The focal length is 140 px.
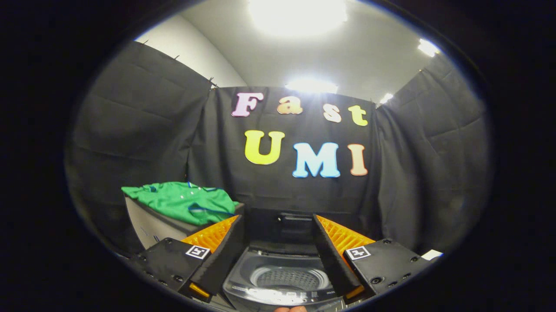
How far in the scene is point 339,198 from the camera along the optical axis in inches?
38.47

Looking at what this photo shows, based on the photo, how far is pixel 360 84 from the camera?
1.874m

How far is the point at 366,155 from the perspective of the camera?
1050 millimetres

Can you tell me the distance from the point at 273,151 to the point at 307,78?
6.224 feet

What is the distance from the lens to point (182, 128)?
0.904 metres

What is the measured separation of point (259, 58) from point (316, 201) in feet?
7.897

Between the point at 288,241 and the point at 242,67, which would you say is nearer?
the point at 288,241

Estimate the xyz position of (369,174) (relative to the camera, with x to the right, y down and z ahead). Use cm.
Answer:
(72.5, 12.2, 102.1)

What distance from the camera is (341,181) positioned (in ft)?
3.294

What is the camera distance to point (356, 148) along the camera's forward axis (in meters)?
1.061

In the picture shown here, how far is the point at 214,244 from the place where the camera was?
0.081 meters

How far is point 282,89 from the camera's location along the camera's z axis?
4.114 ft

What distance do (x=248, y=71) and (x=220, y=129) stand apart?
5.788 feet

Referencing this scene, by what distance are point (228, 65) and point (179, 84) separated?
54.15 inches

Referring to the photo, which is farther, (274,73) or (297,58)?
(274,73)

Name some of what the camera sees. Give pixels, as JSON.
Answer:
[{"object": "green shirt", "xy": [184, 202]}, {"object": "perforated drum", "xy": [289, 277]}, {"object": "box-like stand", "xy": [150, 225]}]

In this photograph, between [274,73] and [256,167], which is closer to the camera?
[256,167]

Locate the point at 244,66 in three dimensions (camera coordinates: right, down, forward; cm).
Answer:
(-64.8, -188.1, 185.4)
